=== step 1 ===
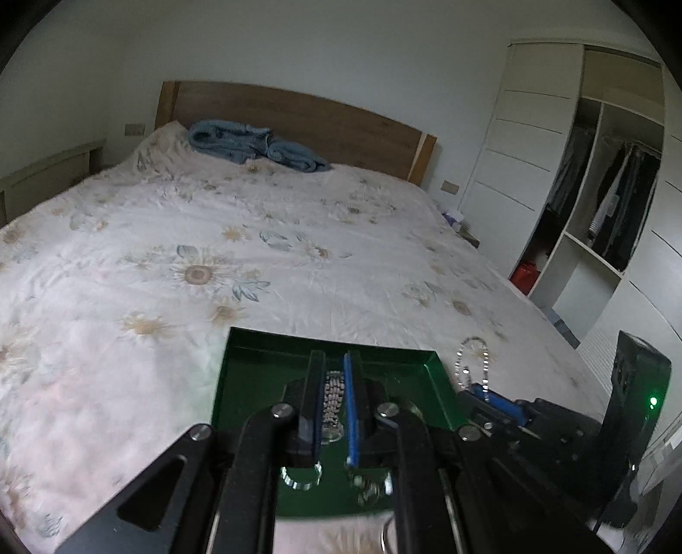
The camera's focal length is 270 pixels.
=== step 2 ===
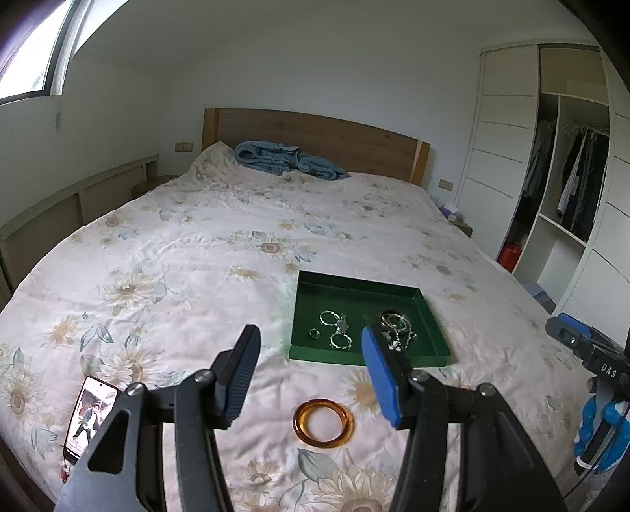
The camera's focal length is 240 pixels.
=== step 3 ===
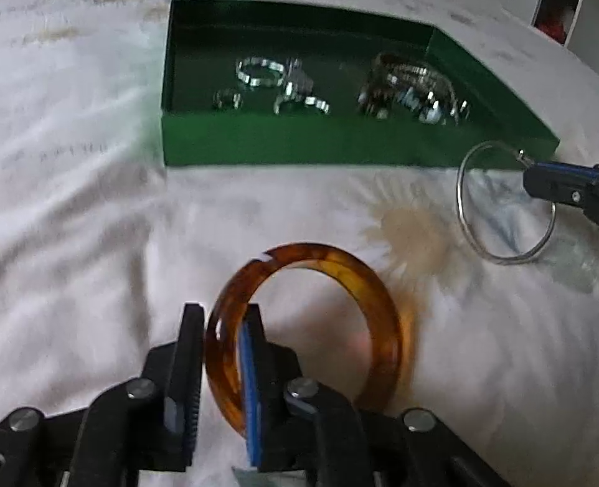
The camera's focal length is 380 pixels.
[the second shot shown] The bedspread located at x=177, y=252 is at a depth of 56.8 centimeters.
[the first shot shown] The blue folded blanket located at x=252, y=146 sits 114.2 centimeters from the camera.
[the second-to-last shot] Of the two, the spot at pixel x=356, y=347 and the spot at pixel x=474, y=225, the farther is the spot at pixel x=474, y=225.
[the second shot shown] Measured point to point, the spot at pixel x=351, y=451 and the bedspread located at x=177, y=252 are 58.7 centimeters apart.
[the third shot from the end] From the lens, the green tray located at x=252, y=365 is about 30.1 centimeters away.
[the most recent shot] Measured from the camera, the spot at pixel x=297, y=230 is 17.9 centimeters away.
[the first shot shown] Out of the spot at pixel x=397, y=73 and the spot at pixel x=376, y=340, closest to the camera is the spot at pixel x=376, y=340.
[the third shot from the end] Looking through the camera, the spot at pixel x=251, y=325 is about 35.7 centimeters away.
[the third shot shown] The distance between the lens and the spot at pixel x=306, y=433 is 7.1 centimeters.
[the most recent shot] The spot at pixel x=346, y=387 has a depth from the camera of 13.8 centimeters.
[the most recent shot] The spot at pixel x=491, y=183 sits 24.4 centimeters from the camera.
